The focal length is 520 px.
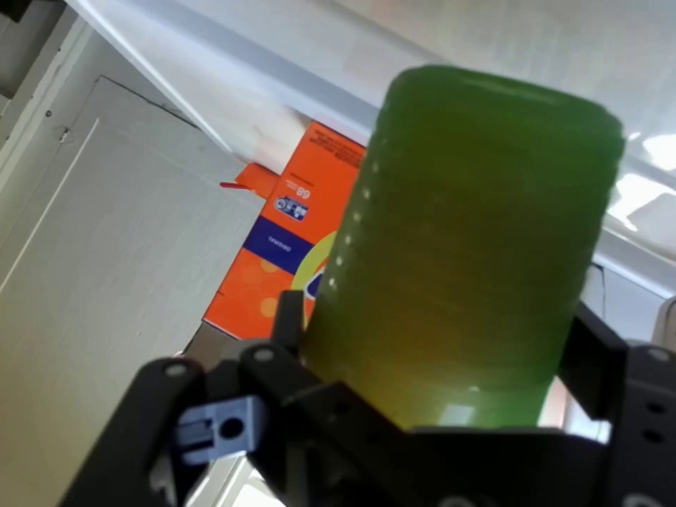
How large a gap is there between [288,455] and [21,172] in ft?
5.07

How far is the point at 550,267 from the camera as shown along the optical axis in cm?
12.6

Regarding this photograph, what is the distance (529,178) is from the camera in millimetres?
118

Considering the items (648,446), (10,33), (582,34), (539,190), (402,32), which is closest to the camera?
(648,446)

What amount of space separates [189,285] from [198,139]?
392mm

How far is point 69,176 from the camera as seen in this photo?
1374mm

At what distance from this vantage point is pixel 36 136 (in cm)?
136.8

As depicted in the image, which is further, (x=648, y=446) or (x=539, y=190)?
(x=539, y=190)

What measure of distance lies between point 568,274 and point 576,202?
0.02 meters

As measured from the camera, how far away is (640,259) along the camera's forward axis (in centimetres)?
33.6

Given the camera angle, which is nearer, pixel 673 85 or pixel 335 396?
pixel 335 396

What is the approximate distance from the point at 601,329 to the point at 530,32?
93mm

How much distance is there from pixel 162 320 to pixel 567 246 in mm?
1382

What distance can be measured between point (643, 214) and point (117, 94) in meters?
1.40

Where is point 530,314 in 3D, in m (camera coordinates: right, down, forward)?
(0.047, 0.015, 0.127)

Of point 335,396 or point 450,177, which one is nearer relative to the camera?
point 335,396

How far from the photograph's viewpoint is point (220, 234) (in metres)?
1.38

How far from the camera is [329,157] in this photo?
409mm

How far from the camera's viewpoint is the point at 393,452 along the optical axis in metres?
0.08

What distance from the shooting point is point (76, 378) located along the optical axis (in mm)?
1391

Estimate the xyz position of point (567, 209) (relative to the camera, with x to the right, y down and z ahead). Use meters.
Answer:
(0.054, -0.010, 0.122)

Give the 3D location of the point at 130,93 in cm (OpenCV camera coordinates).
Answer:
(-55.4, -42.8, 136.9)

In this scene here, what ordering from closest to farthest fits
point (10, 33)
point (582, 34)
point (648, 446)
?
point (648, 446) < point (582, 34) < point (10, 33)
